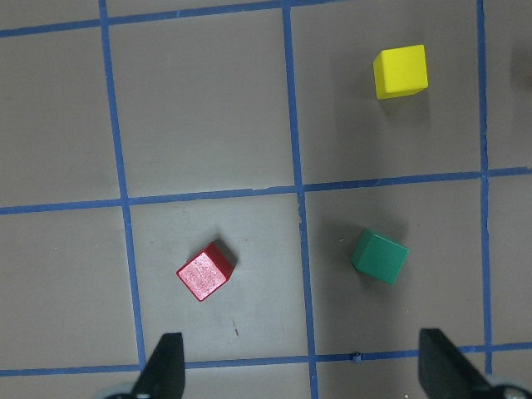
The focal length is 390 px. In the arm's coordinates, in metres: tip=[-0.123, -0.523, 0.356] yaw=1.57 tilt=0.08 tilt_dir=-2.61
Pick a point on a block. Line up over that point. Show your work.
Block: pixel (400, 68)
Going straight down, the gripper lands at: (290, 230)
Offset right in the picture ≈ 0.131 m
Offset up in the picture ≈ 0.194 m
Picture right, in the arm's axes = (cos(yaw), sin(yaw)) = (cos(1.57), sin(1.57)) = (0.001, 1.000)
Picture up, in the arm's axes = (-sin(yaw), cos(yaw)) = (-1.000, 0.001)
Move = offset right × picture right + offset up × picture up = 0.131 × (0.001, 1.000) + 0.194 × (-1.000, 0.001) = (-0.194, 0.131) m
New position = tip + move = (-0.123, -0.523) + (-0.194, 0.131) = (-0.317, -0.392) m
Length of the move = √((-0.194)² + 0.131²) = 0.234 m
Lined up to begin with (within 0.02 m)? 0.234 ≥ 0.02, so no
